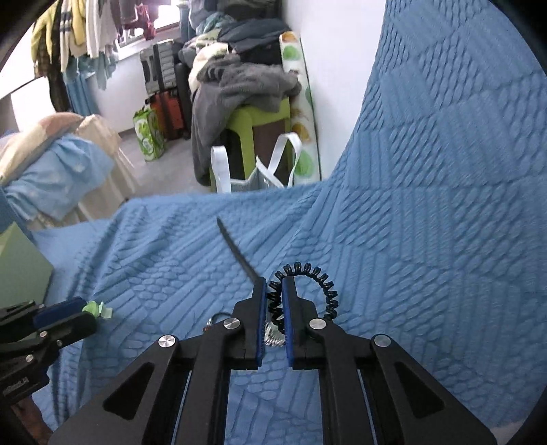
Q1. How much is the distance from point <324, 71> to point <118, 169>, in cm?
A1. 85.7 centimeters

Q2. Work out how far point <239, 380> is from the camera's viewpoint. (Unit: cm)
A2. Estimated at 14.1 centimeters.

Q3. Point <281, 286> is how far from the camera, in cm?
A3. Approximately 12.2 centimeters.

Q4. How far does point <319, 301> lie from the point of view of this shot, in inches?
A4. It's roughly 6.7 inches from the lens.

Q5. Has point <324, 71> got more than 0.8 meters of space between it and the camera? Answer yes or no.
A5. No.

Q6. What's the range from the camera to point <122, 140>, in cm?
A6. I'd say 167.7 centimeters.

